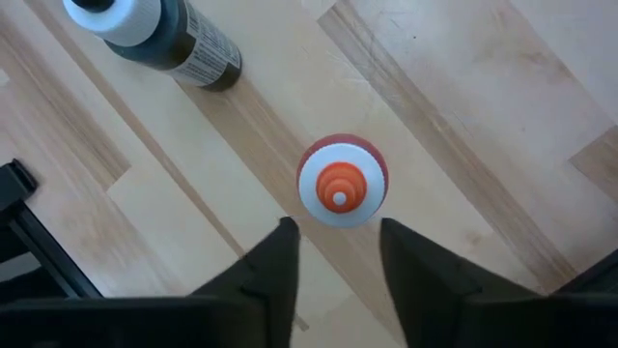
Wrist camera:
Q: Tell me whether the jaws would still fall short of the dark bottle seen at (157, 33) once pushed 2 centimetres along their axis. Write 1 for yes and 0 for no.
A: 1
Q: Relative to the gripper's current aim, how far over and up or down is the dark bottle seen at (157, 33)?
A: 6.8 centimetres to the left and 6.5 centimetres up
